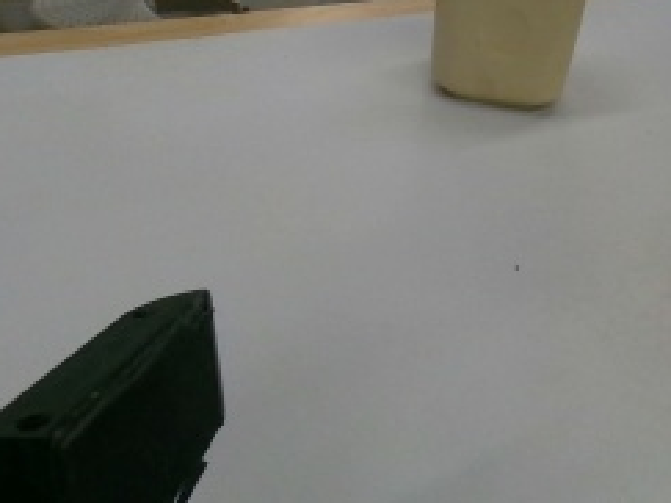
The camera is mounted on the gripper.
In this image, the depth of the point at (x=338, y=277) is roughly 24.2 centimeters.
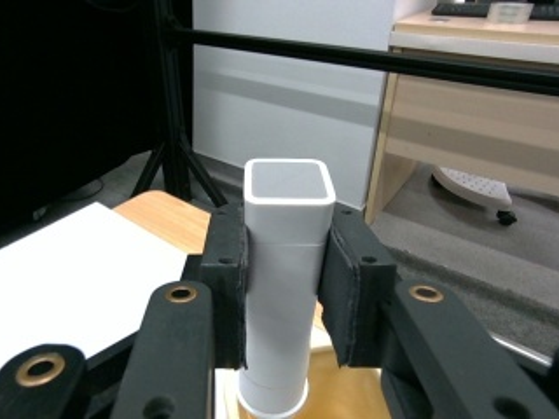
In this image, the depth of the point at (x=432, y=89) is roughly 119.6 centimeters.
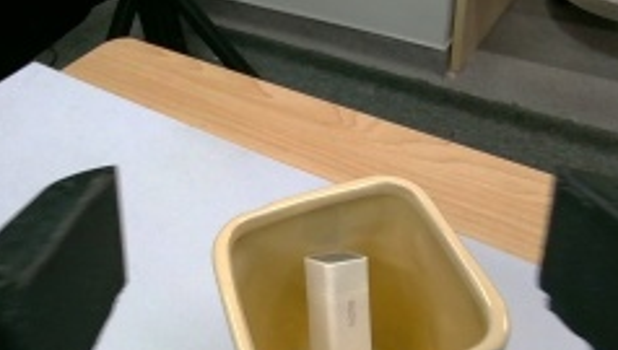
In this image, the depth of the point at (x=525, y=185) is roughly 38.1 centimeters.
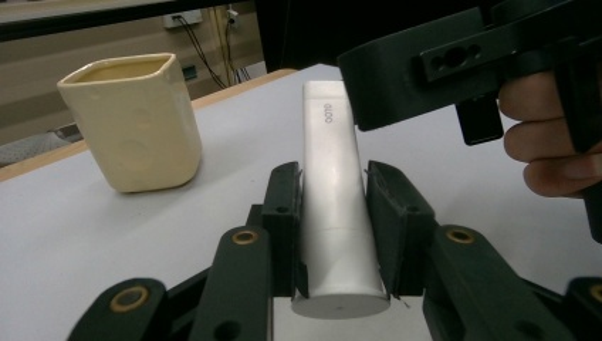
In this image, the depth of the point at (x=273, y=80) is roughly 60.0 centimeters.
